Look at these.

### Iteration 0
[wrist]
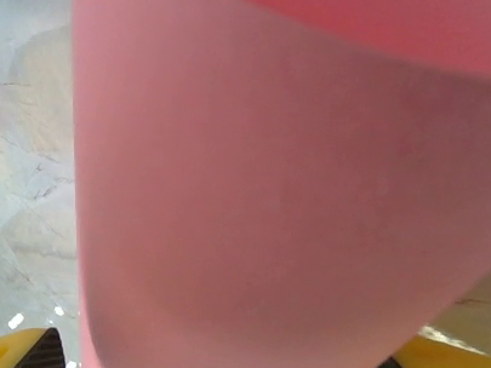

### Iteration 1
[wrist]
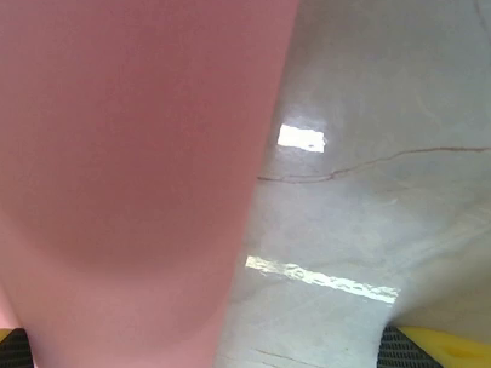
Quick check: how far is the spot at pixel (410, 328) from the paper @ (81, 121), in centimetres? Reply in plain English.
It comes to 6.8 cm.
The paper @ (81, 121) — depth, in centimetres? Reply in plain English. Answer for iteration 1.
About 7.8 cm from the camera.
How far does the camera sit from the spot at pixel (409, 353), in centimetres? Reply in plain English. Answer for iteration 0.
7.9 cm or so.
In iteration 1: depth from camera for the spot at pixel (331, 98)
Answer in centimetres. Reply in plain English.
Roughly 6.8 cm from the viewpoint.
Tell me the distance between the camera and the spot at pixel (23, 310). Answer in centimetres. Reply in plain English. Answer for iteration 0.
Around 25.6 cm.
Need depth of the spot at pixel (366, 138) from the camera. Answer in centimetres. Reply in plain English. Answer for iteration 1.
Roughly 7.1 cm from the viewpoint.
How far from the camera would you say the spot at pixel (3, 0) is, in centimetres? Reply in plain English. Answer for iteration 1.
Roughly 6.7 cm from the viewpoint.
